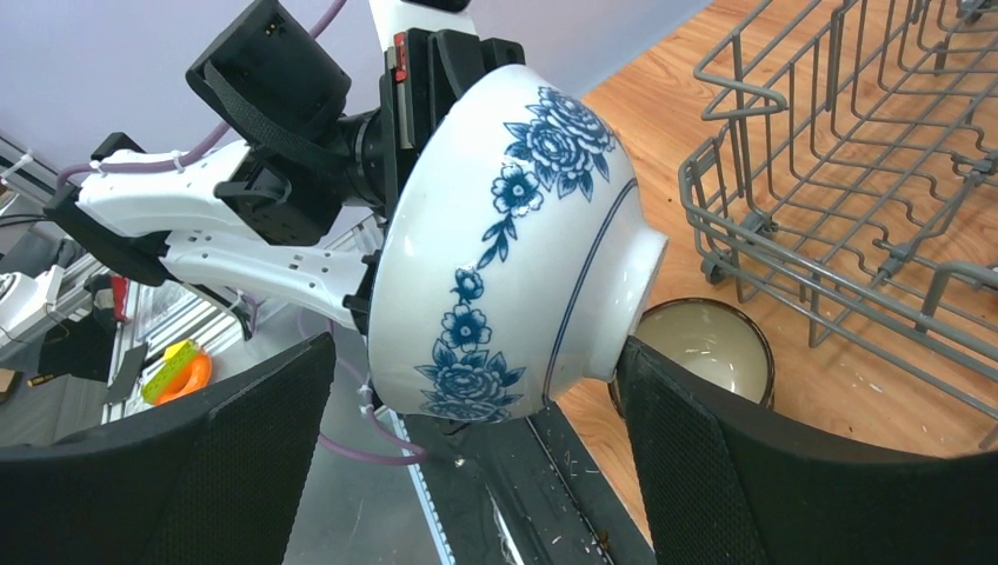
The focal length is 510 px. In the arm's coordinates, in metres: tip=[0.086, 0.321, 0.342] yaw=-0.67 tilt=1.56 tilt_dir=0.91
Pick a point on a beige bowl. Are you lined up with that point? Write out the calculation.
Beige bowl: at (698, 330)
Spot straight below the gripper: (474, 346)
Error right in the picture ~ 0.064 m
Error up in the picture ~ 0.136 m
Picture right, in the arm's axes = (cos(yaw), sin(yaw)) = (cos(-0.67), sin(-0.67)) = (0.784, -0.621)
Picture up, in the arm's axes = (-sin(yaw), cos(yaw)) = (0.621, 0.784)
Move = error right * picture right + error up * picture up = 0.064 * (0.784, -0.621) + 0.136 * (0.621, 0.784) = (0.135, 0.067) m
Goal = tip + move = (0.086, 0.321) + (0.135, 0.067) = (0.221, 0.388) m
Length of the move = sqrt(0.135**2 + 0.067**2) = 0.151 m
Lined up (within 0.02 m)? 0.151 >= 0.02, so no
